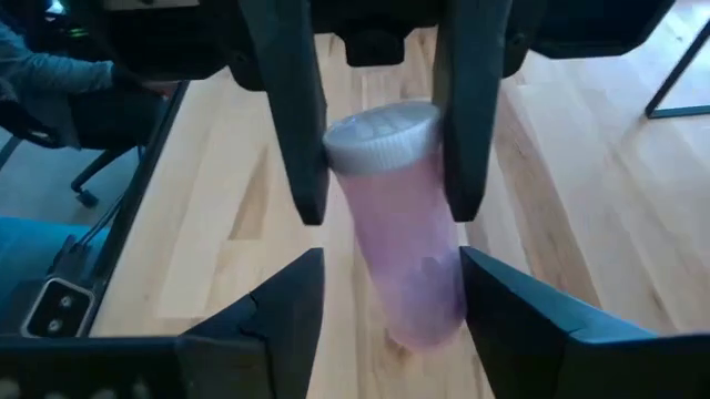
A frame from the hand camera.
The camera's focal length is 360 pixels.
### State the distance between the gripper fingertips and the white cap @ (384,139).
a: 4.5 centimetres
b: 8.7 centimetres
a

